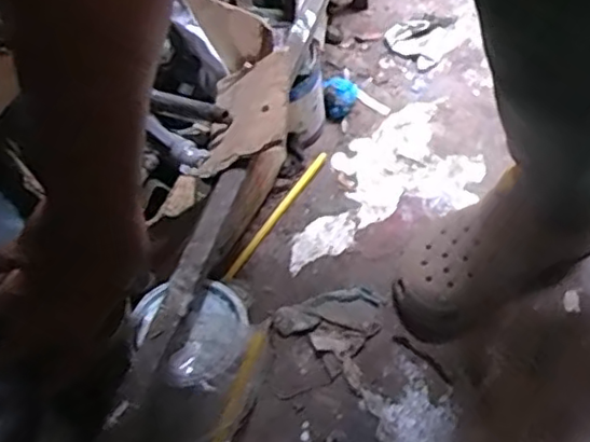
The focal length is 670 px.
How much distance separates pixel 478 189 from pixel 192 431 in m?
0.462

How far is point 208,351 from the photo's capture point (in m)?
0.557

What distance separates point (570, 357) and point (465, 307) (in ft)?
0.368

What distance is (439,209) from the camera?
80.4cm

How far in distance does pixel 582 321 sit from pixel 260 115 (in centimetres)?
39.6

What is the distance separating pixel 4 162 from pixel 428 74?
0.579 metres

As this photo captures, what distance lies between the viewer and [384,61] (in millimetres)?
972

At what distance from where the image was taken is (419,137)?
2.869 feet

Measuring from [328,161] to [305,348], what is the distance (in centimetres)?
26.8

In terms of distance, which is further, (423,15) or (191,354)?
(423,15)

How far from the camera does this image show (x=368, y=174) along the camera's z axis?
84.6 centimetres

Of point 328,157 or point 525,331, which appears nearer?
point 525,331

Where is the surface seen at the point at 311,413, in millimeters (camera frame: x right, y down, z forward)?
(16, 189, 655)

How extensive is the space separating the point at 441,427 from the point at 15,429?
0.376 meters

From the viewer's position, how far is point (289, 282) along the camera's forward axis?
0.750m

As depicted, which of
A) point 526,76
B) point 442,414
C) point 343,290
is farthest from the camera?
point 343,290

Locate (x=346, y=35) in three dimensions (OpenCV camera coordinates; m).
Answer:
(0.079, -0.282, 1.011)

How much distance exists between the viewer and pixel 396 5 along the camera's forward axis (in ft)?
3.398

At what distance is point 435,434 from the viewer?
63.0cm

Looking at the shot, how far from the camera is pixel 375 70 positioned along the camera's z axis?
38.09 inches

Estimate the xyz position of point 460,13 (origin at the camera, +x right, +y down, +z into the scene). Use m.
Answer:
(0.252, -0.317, 1.016)

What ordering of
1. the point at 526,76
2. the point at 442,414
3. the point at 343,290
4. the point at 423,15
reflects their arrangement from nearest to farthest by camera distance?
the point at 526,76 < the point at 442,414 < the point at 343,290 < the point at 423,15

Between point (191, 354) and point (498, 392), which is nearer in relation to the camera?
point (191, 354)
